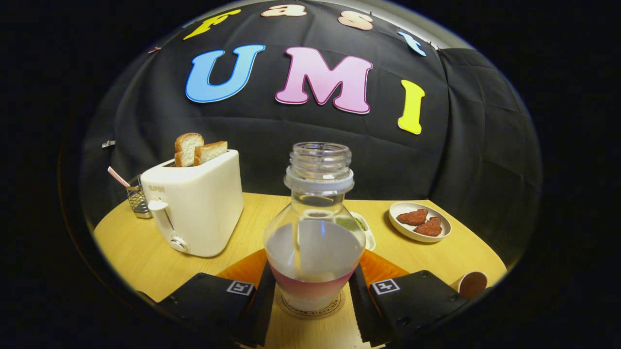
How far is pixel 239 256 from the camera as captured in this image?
0.214 m

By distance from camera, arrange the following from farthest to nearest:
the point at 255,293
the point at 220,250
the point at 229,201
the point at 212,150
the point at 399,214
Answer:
the point at 399,214, the point at 229,201, the point at 212,150, the point at 220,250, the point at 255,293

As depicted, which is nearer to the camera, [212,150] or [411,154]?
[212,150]

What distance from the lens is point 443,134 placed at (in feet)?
2.139

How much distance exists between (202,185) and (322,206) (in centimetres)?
16.7

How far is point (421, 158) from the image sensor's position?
0.660 meters

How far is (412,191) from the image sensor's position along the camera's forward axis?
716mm

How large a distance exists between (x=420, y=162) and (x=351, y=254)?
79.4 centimetres

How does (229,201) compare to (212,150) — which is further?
(229,201)

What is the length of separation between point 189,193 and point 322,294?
0.180m

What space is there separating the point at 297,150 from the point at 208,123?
53.3 cm

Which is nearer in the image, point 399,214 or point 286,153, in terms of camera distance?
point 399,214

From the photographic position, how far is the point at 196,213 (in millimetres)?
156

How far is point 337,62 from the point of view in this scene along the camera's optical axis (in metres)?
0.434

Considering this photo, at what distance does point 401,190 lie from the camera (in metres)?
0.692

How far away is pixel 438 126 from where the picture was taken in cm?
62.5

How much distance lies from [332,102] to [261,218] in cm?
47.5

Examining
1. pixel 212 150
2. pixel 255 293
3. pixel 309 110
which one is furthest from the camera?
pixel 309 110

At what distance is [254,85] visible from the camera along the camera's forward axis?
41.4 cm

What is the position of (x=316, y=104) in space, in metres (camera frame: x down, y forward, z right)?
(-0.295, 0.483, 0.008)

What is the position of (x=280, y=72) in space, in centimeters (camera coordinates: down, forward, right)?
(-42.7, 41.5, -11.7)

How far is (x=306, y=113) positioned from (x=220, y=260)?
51.6cm

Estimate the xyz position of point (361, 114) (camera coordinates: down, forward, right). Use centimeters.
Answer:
(-28.2, 52.5, 17.6)
